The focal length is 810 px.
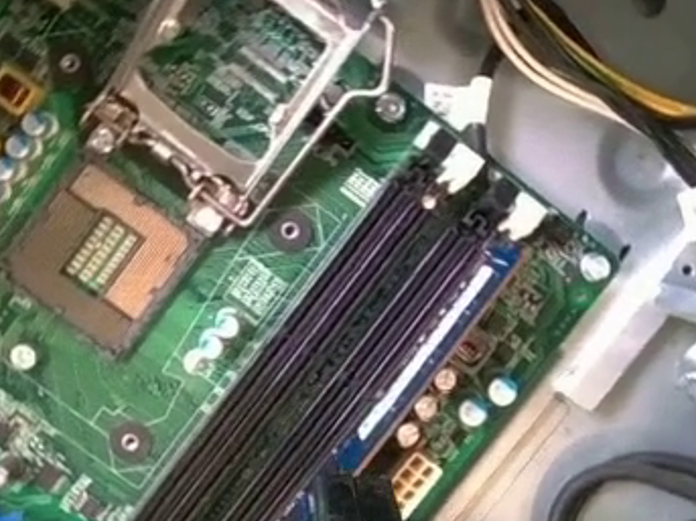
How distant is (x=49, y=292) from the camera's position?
21.6 centimetres

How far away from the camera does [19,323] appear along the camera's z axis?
219 mm

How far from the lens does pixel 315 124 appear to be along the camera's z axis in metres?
0.209

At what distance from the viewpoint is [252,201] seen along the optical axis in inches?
8.64

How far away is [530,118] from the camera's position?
0.773ft

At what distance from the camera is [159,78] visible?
0.216 metres

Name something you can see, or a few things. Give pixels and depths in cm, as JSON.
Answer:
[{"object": "ram", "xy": [433, 353], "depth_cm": 20.0}, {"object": "green motherboard", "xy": [134, 394], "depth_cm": 22.3}, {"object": "empty processor socket", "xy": [106, 242], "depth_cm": 21.9}]

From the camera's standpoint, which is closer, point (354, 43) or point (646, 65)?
point (354, 43)

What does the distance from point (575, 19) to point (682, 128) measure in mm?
43

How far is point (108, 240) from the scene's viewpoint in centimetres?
21.9

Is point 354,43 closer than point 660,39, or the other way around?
point 354,43

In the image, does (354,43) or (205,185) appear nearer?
(354,43)

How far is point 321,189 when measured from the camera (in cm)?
22.2

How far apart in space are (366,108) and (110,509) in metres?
0.135

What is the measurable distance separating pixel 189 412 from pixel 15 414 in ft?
0.163

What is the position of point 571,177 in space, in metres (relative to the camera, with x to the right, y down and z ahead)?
(0.065, -0.024, 0.238)

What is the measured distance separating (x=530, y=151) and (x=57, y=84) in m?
0.134

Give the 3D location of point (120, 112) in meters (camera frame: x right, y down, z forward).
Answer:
(-0.061, -0.040, 0.213)
